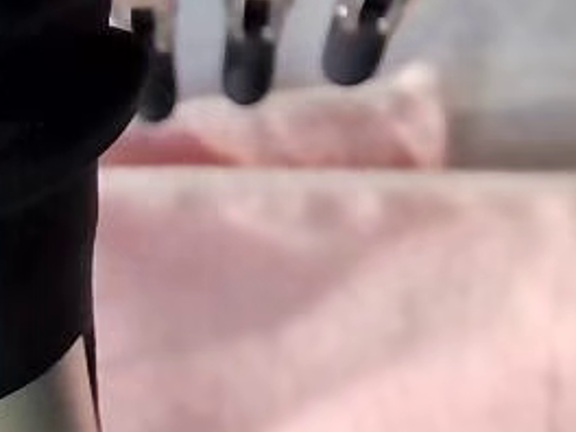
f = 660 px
Q: Tell me how far into the scene the surface at (20, 391) sits, measured from the camera.
A: approximately 64 mm
Q: The surface at (20, 391) is how far from the surface at (524, 116)?
A: approximately 251 mm
Q: Between the surface at (57, 302) and the surface at (258, 3), what's the distance?
A: approximately 109 mm
